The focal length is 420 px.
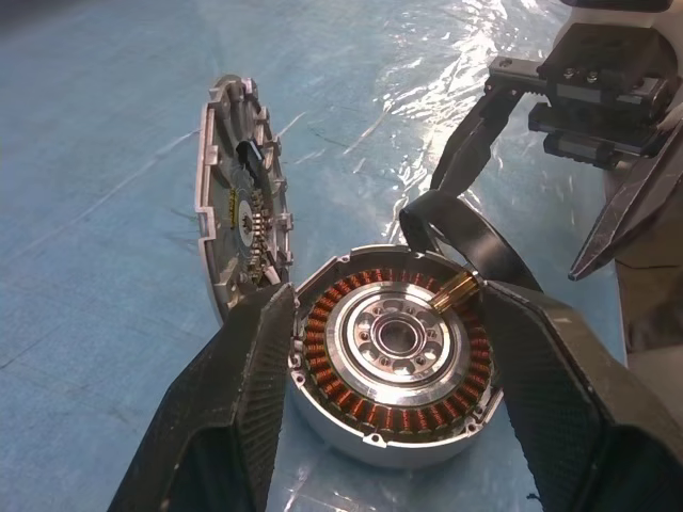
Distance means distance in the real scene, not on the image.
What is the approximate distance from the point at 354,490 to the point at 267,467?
9.7cm

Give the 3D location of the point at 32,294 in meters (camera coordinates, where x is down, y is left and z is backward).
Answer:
(0.018, 0.159, -0.212)

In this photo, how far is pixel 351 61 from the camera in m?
0.40

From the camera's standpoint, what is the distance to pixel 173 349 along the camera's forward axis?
0.638ft

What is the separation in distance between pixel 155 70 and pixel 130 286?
25.6cm

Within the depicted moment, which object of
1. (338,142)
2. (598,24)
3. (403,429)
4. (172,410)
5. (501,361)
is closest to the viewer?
(172,410)

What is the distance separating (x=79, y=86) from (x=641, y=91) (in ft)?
1.33

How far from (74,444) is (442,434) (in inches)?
5.67

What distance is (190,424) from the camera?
62mm

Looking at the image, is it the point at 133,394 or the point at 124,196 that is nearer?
the point at 133,394

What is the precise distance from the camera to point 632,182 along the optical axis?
0.526ft

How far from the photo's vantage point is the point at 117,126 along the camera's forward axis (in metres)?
0.32

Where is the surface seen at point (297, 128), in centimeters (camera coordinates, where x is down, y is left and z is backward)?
(-10.1, 3.5, -32.3)

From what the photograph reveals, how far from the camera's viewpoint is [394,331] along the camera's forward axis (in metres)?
0.17

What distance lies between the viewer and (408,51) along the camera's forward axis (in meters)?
0.42

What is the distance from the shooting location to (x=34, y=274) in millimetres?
220

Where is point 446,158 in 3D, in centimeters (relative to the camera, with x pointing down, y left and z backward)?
(-5.2, -5.3, -21.4)

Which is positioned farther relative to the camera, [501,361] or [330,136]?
[330,136]

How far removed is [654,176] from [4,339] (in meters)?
0.29

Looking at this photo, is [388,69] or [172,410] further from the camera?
[388,69]

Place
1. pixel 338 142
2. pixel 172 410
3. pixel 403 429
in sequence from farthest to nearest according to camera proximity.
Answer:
pixel 338 142 > pixel 403 429 > pixel 172 410

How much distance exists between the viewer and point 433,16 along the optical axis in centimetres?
49.1

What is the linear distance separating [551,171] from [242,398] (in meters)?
0.29
